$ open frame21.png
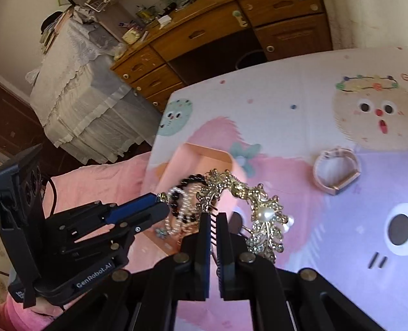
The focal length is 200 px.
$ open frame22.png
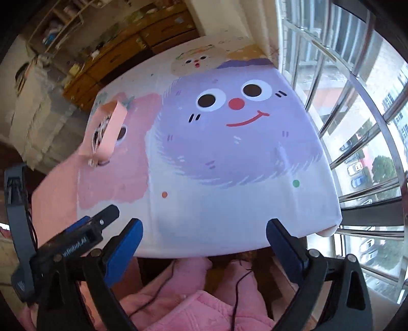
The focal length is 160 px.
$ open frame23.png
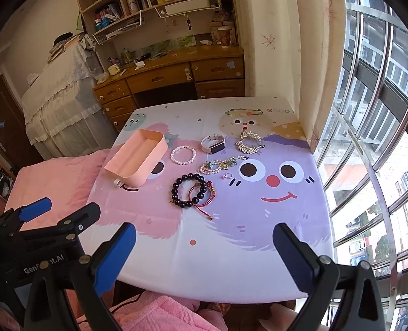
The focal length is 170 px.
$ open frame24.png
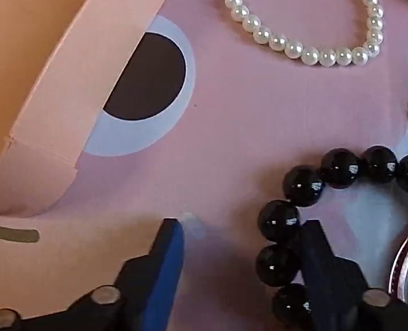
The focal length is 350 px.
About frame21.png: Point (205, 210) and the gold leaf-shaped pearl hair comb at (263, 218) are 1.5 inches apart.
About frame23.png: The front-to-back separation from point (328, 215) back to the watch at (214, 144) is 6.0 inches.
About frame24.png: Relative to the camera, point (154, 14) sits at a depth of 5.9 inches.
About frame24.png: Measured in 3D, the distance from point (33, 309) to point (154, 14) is 5.6 inches.
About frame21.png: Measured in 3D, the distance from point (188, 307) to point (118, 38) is 57.5 inches.
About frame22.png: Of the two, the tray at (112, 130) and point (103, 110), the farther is point (103, 110).
